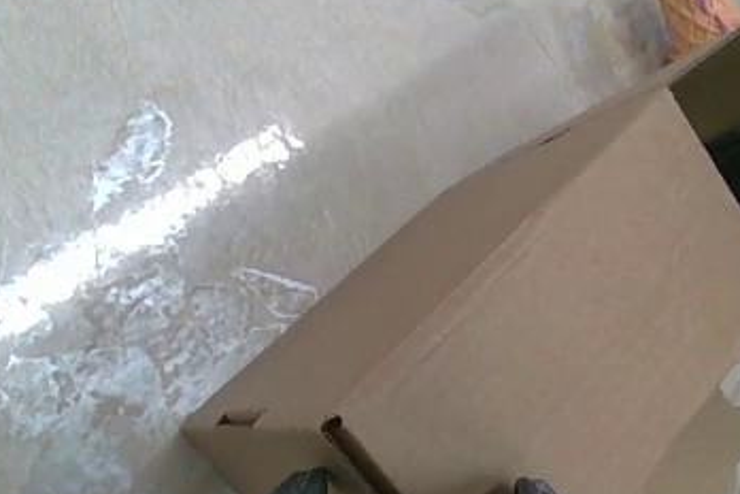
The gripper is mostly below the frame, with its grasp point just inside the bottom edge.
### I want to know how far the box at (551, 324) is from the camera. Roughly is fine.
6 inches.

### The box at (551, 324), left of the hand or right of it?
Right.

